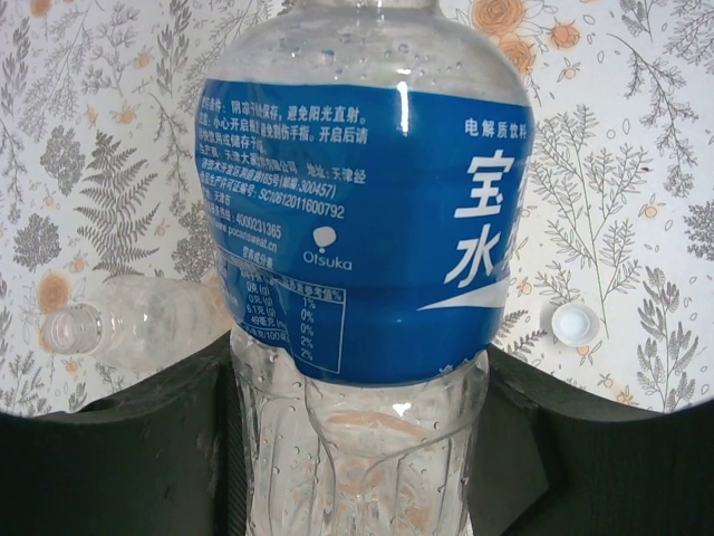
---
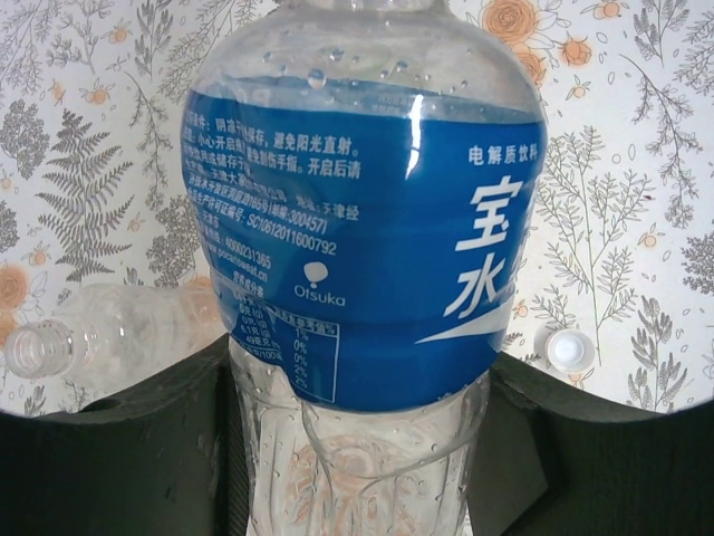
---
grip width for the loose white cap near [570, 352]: 0.034 m
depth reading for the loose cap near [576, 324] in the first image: 0.311 m
